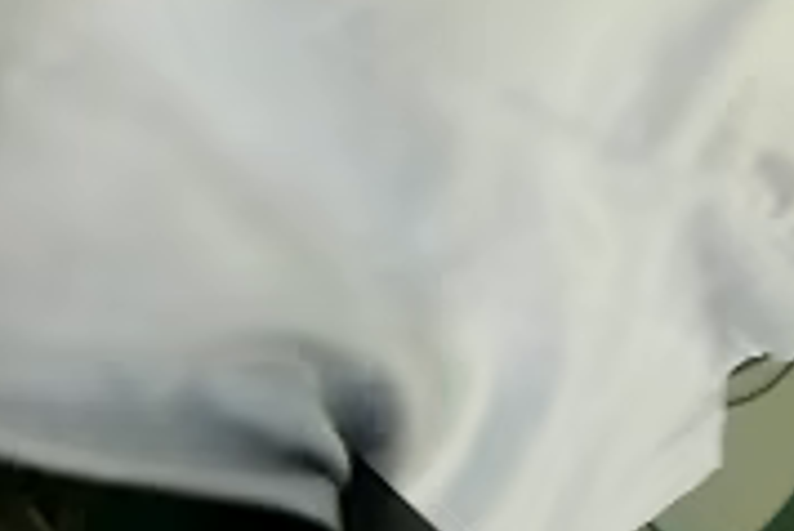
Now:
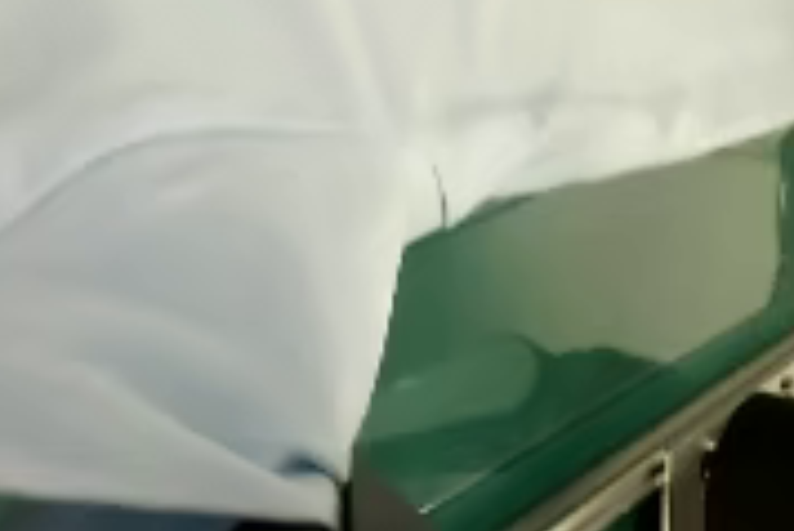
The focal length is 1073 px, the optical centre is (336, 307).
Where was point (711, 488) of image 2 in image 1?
out of view
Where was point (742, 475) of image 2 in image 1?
out of view
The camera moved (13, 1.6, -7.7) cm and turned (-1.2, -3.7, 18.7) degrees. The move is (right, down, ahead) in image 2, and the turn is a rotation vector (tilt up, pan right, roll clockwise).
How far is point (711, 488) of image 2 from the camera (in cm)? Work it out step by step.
Match in image 1: out of view, so can't triangulate
Depth ≈ 62.4 cm
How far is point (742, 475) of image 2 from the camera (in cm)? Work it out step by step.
Match in image 1: out of view, so can't triangulate
Depth ≈ 60.8 cm
